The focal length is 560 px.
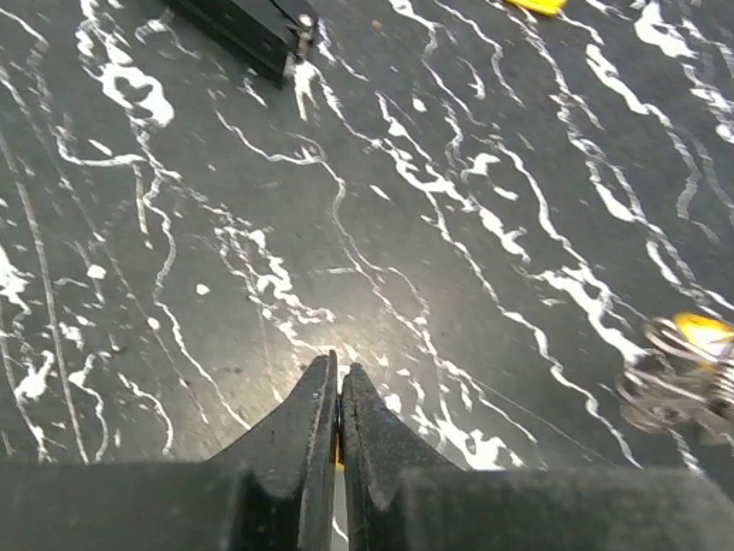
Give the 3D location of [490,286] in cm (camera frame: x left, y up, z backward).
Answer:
(-6.3, -0.6, -28.5)

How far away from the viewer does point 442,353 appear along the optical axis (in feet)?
0.884

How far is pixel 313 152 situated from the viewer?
0.290m

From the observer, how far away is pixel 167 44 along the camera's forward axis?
29.4cm

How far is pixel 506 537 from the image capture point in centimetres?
3.1

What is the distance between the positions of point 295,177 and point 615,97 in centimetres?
20.1

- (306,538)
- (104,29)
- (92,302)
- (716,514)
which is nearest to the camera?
(716,514)

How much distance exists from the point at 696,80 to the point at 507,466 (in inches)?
10.64

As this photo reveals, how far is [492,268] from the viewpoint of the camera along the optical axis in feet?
0.947

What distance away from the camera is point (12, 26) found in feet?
0.921

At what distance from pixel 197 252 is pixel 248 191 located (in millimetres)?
40

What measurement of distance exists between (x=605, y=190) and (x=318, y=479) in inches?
11.19

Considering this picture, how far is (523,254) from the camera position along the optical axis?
295 millimetres

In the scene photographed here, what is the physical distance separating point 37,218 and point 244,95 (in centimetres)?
11.9

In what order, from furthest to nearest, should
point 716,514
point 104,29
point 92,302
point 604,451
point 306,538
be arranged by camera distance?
1. point 104,29
2. point 604,451
3. point 92,302
4. point 306,538
5. point 716,514

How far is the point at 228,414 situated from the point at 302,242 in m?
0.089

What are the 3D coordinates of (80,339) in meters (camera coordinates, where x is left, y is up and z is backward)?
(0.128, -0.028, -0.240)

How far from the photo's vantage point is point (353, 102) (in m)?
0.304

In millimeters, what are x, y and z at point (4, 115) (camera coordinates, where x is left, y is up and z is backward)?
(177, 78, -265)

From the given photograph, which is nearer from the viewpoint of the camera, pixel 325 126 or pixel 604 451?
pixel 604 451

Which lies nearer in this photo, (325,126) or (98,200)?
(98,200)

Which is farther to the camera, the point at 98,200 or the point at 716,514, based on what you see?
the point at 98,200

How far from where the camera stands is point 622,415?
0.909 feet
